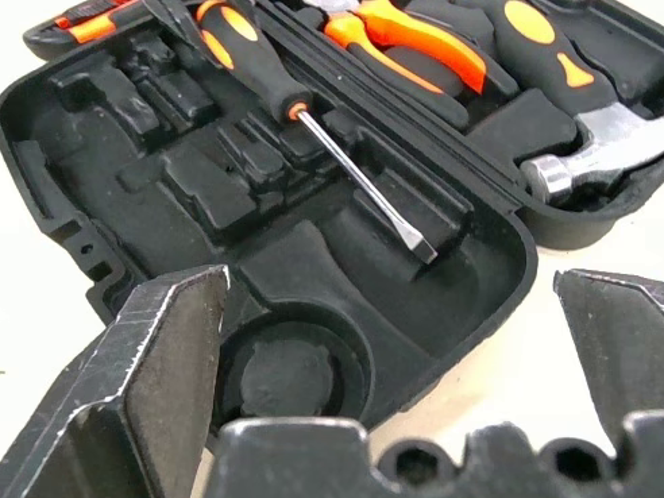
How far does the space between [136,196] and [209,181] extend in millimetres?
40

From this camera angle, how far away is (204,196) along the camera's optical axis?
0.715 ft

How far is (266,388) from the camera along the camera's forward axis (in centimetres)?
17.5

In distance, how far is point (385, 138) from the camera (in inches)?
9.01

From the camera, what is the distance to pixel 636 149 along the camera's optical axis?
0.21 meters

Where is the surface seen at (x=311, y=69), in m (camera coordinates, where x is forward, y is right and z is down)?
(0.255, -0.010, -0.084)

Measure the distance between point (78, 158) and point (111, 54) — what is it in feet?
0.20

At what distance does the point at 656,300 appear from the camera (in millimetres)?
71

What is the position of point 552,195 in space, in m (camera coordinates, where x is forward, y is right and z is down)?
(0.204, 0.086, -0.021)

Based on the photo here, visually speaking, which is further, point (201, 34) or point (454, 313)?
point (201, 34)

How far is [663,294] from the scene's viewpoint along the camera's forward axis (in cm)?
7.3

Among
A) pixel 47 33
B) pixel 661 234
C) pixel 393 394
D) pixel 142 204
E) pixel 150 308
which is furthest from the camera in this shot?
pixel 47 33

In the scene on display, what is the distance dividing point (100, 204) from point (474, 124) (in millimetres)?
168

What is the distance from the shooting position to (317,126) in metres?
0.23

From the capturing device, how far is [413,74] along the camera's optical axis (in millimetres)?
243

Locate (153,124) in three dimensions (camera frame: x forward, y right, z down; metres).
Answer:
(0.251, -0.082, -0.057)

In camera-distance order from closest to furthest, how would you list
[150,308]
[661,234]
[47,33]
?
[150,308]
[661,234]
[47,33]

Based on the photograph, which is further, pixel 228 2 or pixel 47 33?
pixel 47 33

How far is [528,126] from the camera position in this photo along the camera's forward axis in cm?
22.5

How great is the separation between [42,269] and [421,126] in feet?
0.56

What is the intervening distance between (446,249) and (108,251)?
0.13m

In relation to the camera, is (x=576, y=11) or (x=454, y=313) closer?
(x=454, y=313)

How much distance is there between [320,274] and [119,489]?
13.4 cm
